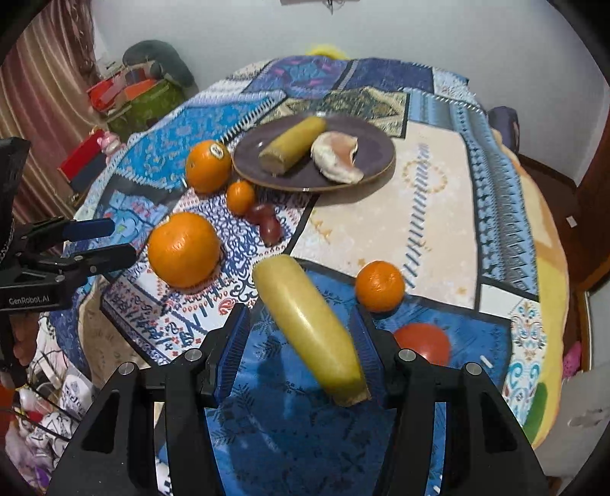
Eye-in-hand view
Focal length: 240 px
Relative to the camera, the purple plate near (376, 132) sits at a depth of 27 centimeters.
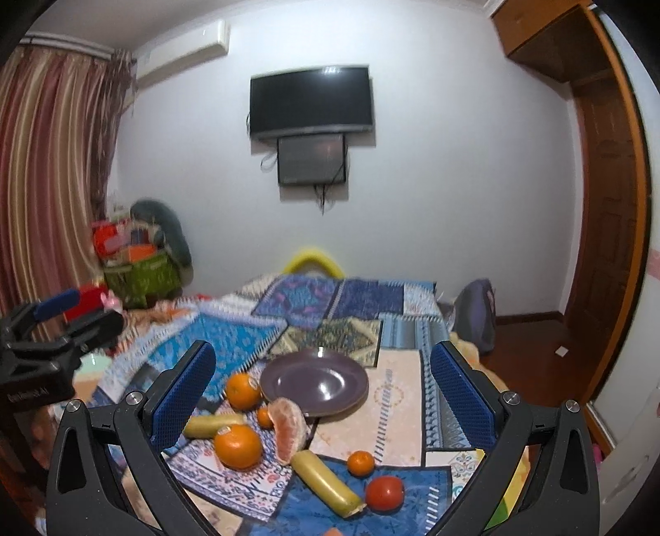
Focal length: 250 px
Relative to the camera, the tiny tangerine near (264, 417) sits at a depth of 34 centimeters.
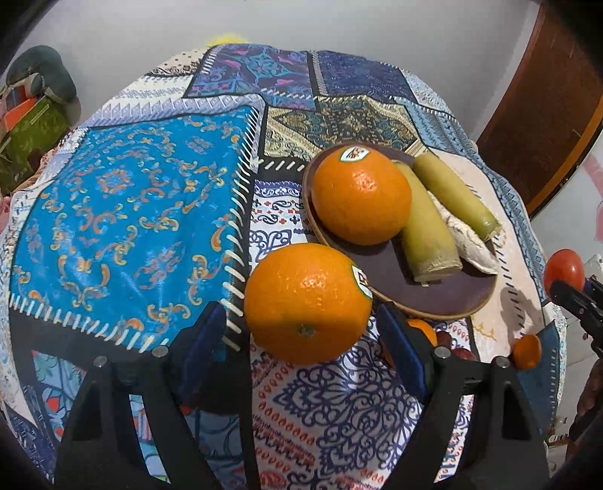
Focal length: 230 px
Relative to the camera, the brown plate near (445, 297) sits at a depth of 14 centimeters.
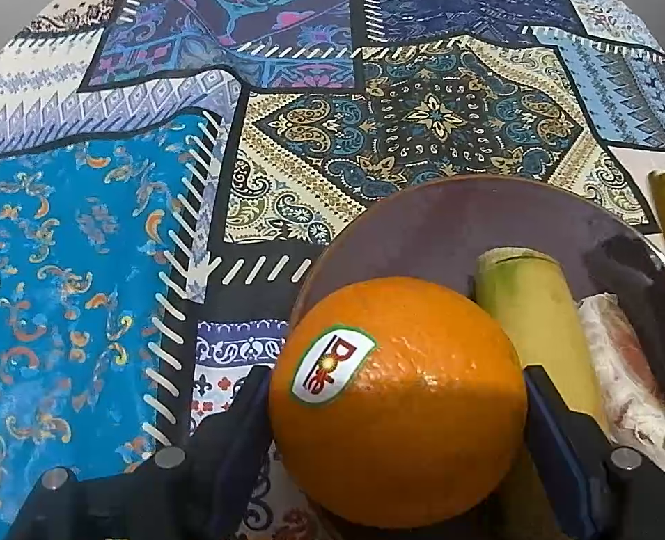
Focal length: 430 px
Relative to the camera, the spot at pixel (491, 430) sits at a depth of 9 centimeters.
